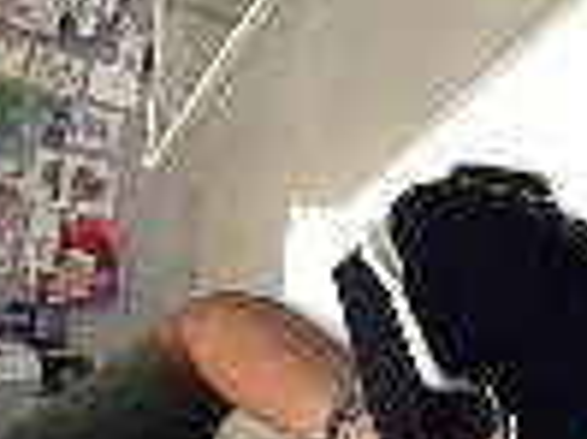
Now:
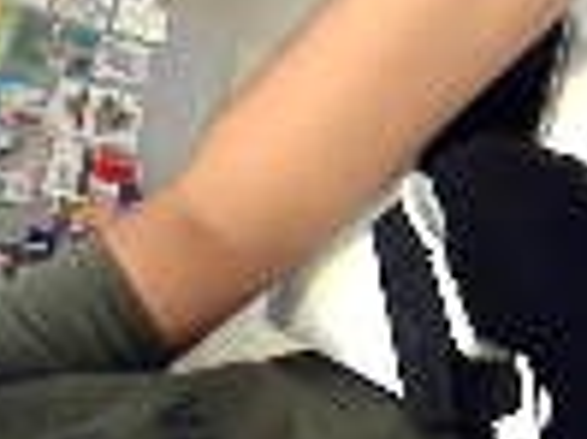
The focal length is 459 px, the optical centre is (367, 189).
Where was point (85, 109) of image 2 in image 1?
[61, 179]
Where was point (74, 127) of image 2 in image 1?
[50, 198]
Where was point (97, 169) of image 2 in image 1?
[74, 239]
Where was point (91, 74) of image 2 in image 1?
[65, 142]
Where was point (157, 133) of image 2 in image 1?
[137, 214]
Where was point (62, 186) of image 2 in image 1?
[39, 258]
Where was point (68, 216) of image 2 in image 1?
[44, 287]
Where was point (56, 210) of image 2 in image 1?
[33, 282]
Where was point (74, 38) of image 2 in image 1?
[46, 106]
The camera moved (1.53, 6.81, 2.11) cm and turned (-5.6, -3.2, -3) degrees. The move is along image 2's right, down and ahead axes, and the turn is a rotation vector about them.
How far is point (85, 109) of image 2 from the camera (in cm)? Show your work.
Match in image 1: (61, 179)
Lens distortion: too large to triangulate
Depth by eye ≈ 194.3 cm
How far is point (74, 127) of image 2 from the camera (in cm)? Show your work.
Match in image 1: (50, 198)
Lens distortion: too large to triangulate
Depth by eye ≈ 190.2 cm
